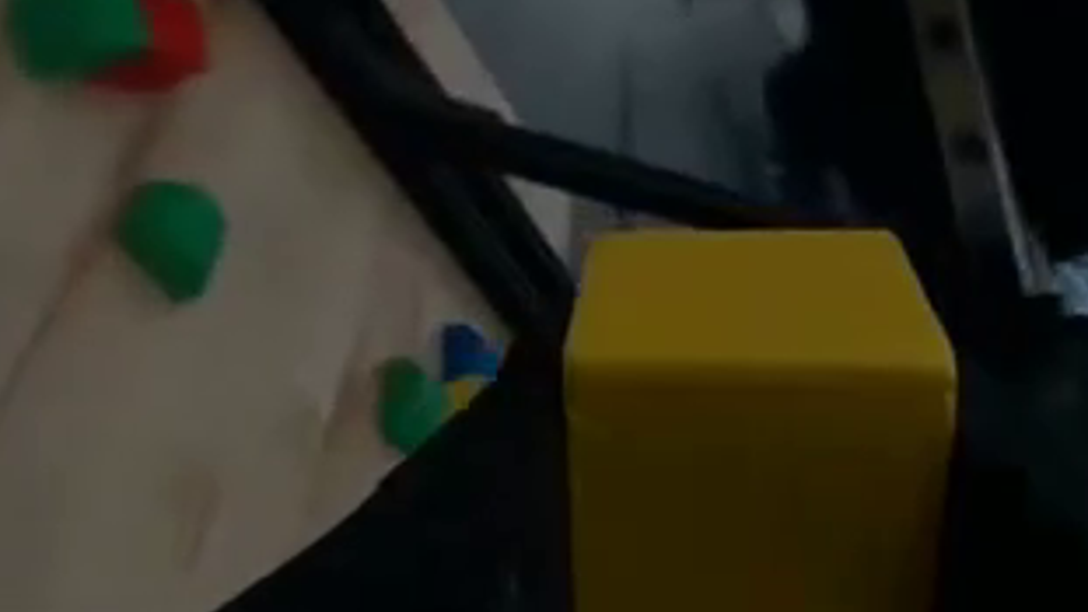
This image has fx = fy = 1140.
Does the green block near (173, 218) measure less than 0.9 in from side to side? No.
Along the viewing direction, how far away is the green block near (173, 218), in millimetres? 409 mm, roughly.
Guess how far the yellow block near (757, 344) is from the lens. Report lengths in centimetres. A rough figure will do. I'd estimate 9 cm.
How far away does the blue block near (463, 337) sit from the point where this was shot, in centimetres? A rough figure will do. About 61 cm.
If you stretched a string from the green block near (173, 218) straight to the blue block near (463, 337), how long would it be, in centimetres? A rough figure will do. Roughly 22 cm.
